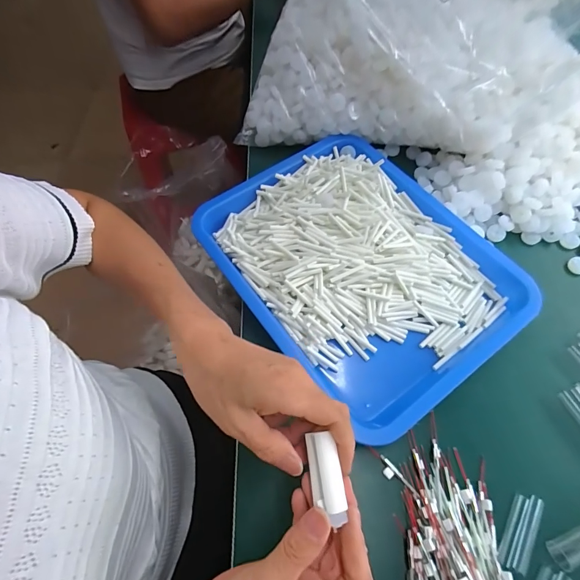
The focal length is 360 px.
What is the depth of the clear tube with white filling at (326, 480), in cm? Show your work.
Endpoints: (317, 431), (335, 529)
True size ≈ 6.7 cm
Size in pixels = sqrt((335 - 317)^2 + (529 - 431)^2) = 100 px
Depth = focal length * true size / size in pixels = 360 * 6.7 / 100 = 24.1 cm
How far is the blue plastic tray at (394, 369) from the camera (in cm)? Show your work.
Endpoints: (268, 167), (458, 386)
True size ≈ 32.7 cm
Size in pixels = sqrt((458 - 268)^2 + (386 - 167)^2) = 290 px
Depth = focal length * true size / size in pixels = 360 * 32.7 / 290 = 40.6 cm
